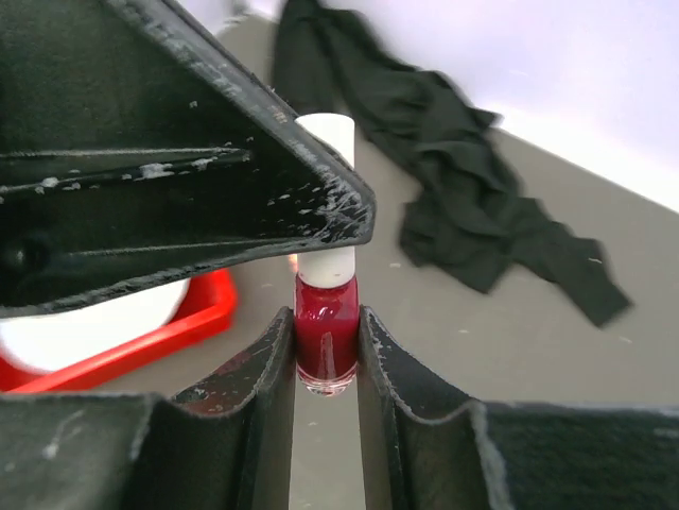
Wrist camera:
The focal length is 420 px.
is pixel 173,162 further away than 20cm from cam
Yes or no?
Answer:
no
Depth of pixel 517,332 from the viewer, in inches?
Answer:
It's about 18.9in away.
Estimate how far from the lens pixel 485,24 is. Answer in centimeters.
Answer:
57.9cm.
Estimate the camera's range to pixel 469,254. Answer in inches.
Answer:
19.5in from the camera.
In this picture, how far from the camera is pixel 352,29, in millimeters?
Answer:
Approximately 681mm.
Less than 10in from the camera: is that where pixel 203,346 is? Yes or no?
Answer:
no
